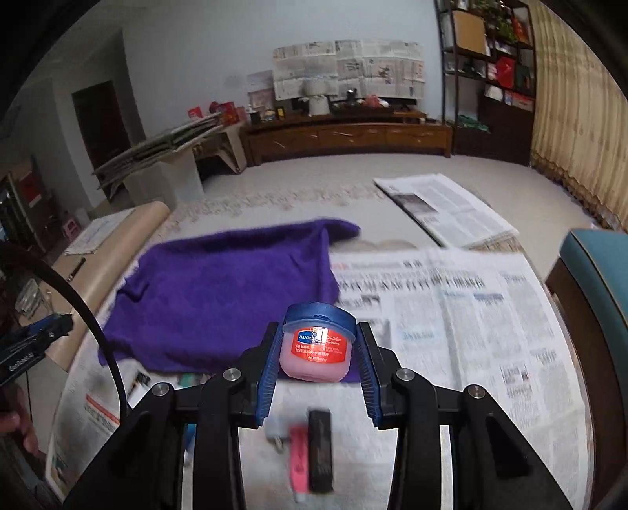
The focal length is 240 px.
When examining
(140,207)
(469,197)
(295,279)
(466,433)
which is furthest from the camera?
(140,207)

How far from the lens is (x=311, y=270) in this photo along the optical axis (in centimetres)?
32.7

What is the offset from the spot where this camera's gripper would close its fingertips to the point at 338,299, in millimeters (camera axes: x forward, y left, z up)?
(163, -24, -2)

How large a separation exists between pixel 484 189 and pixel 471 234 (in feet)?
4.679

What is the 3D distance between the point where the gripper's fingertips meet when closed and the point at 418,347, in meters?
0.153

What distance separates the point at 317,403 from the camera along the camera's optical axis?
20.4 centimetres

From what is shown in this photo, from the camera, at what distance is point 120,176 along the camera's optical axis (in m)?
1.129

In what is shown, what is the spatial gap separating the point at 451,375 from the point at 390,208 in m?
0.323

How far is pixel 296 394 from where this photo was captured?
212 millimetres

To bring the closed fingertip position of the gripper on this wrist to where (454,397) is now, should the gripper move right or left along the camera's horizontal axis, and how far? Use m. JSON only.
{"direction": "right", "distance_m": 0.044}

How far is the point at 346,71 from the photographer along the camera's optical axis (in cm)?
151.2

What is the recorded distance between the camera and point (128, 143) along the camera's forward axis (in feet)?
8.797

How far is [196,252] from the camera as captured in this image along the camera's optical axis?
383 millimetres

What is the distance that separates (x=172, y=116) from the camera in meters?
1.968

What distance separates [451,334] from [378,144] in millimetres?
1962

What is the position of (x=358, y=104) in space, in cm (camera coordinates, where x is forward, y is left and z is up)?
(161.2, -31.9, 132.4)

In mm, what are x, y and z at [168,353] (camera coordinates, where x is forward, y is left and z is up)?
(222, 168, -96)

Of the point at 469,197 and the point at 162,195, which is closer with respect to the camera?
the point at 469,197

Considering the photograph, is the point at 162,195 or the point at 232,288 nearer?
the point at 232,288

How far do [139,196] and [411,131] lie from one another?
2.217m

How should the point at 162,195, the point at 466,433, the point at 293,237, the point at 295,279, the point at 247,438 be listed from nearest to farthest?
the point at 466,433 < the point at 247,438 < the point at 295,279 < the point at 293,237 < the point at 162,195

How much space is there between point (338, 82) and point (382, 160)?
0.792 metres

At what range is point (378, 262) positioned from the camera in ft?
1.085

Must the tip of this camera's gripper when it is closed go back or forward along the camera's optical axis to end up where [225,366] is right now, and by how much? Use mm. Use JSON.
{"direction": "forward", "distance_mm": 92}

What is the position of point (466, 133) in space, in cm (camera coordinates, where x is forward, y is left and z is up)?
(164.6, -133.8, 122.3)

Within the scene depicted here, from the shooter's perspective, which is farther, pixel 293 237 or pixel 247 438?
pixel 293 237

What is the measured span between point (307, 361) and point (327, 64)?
2.211m
